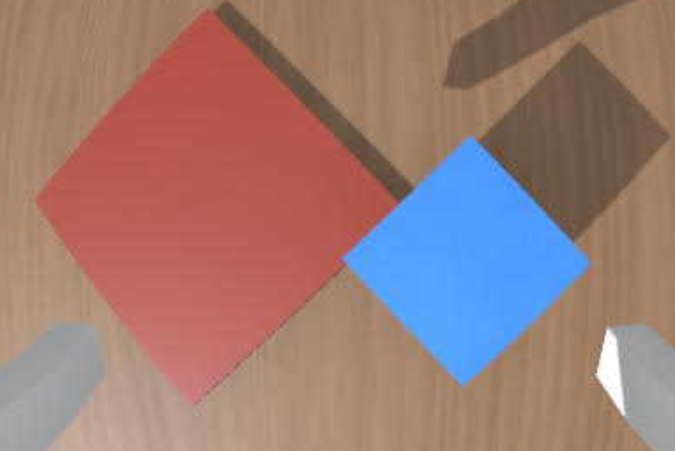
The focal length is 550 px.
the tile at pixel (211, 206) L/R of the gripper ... Left.
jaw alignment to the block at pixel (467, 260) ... 1 inch to the right / 0 inches up.
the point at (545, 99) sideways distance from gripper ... 3 inches to the right.
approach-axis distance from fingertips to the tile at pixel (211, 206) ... 4 inches.
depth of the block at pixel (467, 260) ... 5 inches.
